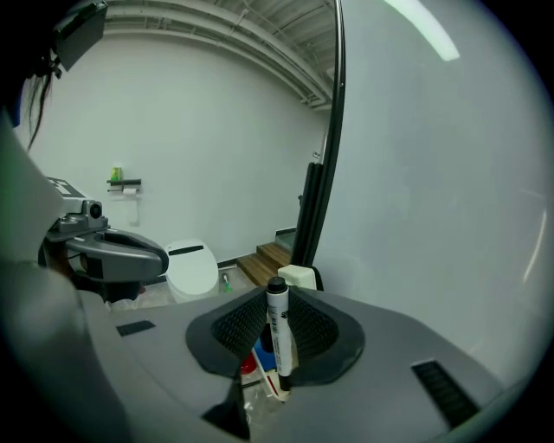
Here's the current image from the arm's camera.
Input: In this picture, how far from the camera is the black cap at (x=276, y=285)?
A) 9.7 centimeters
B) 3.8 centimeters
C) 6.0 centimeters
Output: A
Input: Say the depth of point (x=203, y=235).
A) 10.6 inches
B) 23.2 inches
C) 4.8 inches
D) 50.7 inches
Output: D
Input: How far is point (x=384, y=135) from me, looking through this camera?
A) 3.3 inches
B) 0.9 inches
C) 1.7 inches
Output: A
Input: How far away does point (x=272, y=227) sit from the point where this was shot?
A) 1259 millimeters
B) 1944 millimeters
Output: B
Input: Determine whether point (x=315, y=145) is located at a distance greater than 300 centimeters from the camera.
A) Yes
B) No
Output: B
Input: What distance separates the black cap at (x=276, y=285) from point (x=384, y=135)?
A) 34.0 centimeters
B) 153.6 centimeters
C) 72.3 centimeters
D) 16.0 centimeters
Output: D
